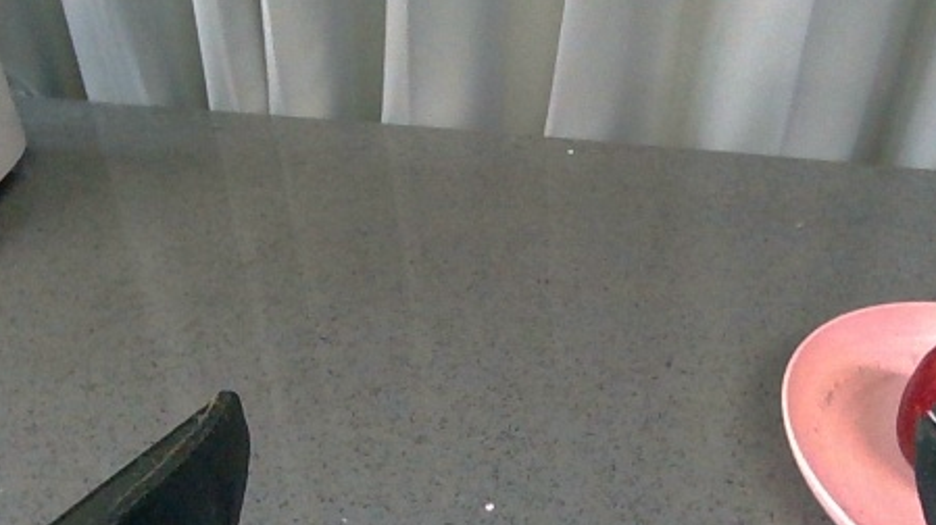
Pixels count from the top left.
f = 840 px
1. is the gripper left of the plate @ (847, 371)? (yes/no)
Yes
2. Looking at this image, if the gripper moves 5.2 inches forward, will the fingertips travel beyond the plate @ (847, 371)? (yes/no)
No
